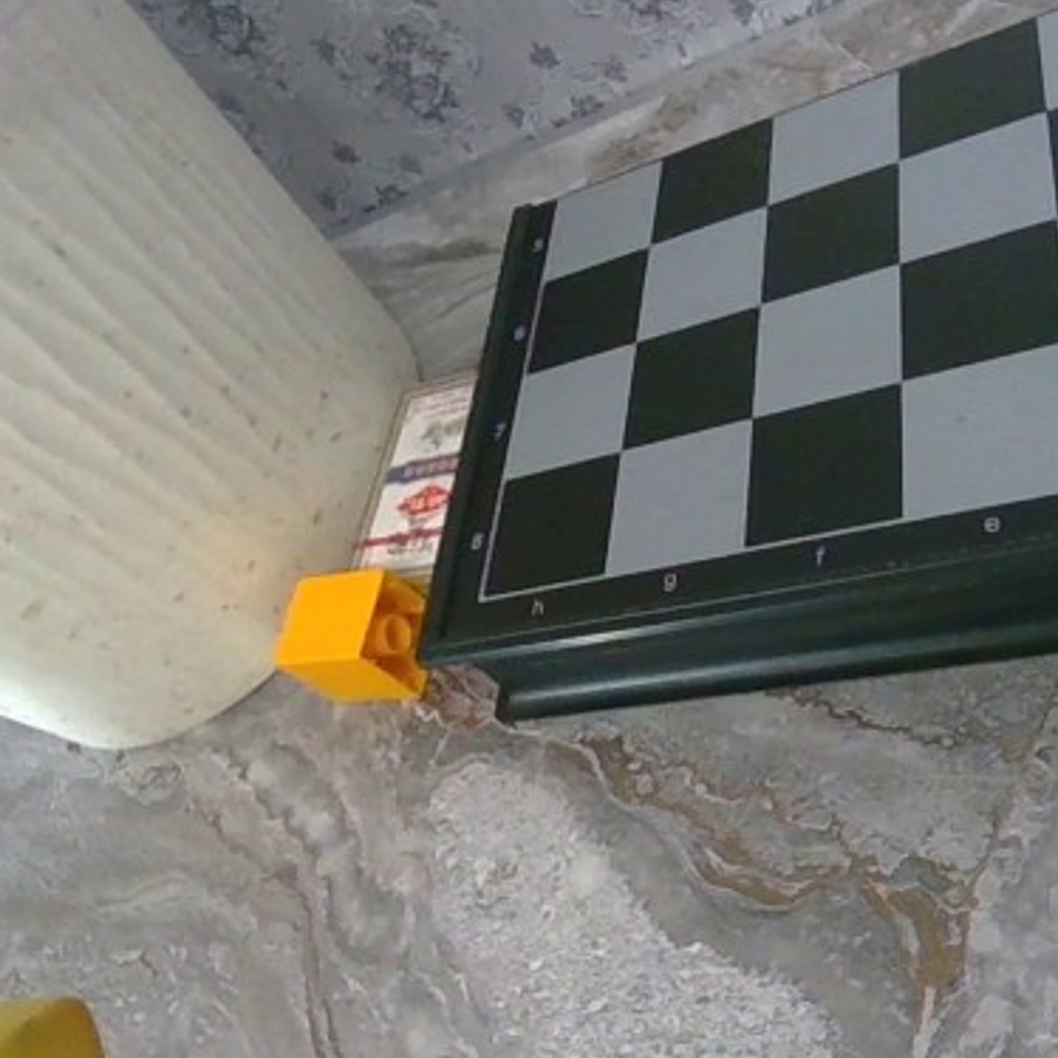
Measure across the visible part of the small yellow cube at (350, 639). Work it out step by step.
True size ~ 4.2 cm
Endpoints: (350, 572), (350, 700)
Apparent size = 700 - 572 = 128 px
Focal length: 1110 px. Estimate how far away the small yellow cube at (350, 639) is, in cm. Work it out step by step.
Depth = focal length * true size / apparent size = 1110 * 4.2 / 128 = 36.4 cm
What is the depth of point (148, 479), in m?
0.32
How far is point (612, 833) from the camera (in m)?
0.30
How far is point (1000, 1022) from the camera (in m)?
0.23
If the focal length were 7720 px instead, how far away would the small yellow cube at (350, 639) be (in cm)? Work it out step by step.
Depth = focal length * true size / apparent size = 7720 * 4.2 / 128 = 253.3 cm
